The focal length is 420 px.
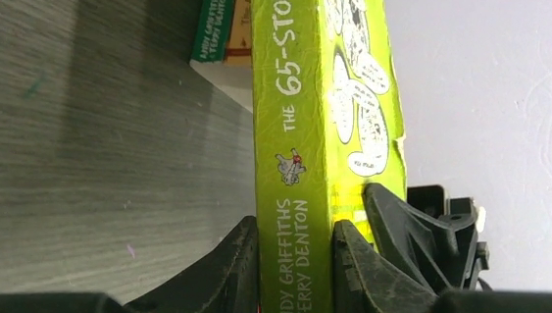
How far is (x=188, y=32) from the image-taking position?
0.774 feet

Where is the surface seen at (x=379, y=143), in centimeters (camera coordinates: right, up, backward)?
(5.3, 0.6, -21.5)

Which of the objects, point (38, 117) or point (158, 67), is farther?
point (158, 67)

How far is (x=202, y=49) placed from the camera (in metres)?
0.235

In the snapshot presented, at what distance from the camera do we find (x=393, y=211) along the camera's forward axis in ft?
0.657

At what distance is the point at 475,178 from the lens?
0.577 m

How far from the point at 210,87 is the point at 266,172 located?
146 millimetres

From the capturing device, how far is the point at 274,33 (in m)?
0.130

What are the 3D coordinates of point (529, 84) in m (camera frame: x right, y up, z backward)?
(0.350, 0.099, -0.566)

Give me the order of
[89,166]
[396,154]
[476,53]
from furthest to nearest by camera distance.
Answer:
[476,53] > [396,154] > [89,166]

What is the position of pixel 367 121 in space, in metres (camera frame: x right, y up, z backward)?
(0.044, 0.017, -0.201)

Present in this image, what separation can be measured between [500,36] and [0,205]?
0.631m

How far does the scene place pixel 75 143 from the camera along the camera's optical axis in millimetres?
173

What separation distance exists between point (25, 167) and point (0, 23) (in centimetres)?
4.8

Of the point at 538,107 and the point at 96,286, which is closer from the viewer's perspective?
the point at 96,286

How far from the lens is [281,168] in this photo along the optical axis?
12.5cm

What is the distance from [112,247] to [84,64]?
3.16 inches

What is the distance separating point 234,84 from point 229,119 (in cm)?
3.3

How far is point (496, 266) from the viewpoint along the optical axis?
553mm

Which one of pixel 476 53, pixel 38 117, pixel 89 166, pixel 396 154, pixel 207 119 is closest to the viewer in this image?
pixel 38 117

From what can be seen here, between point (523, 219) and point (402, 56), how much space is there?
288 millimetres

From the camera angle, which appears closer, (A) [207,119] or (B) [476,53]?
(A) [207,119]

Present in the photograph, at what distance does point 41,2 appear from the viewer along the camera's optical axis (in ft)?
0.515
